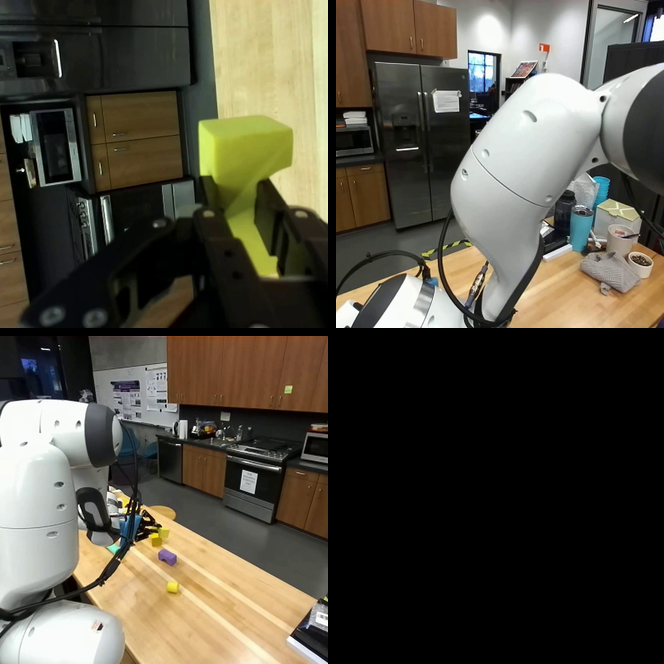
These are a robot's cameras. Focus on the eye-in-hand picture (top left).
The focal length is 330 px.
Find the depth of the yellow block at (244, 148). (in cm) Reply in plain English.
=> About 15 cm.
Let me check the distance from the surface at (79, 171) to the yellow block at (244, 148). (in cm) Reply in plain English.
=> About 250 cm.
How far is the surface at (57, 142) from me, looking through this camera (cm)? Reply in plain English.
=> Estimated at 258 cm.
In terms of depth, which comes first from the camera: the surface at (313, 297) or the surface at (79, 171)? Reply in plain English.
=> I'd say the surface at (313, 297).
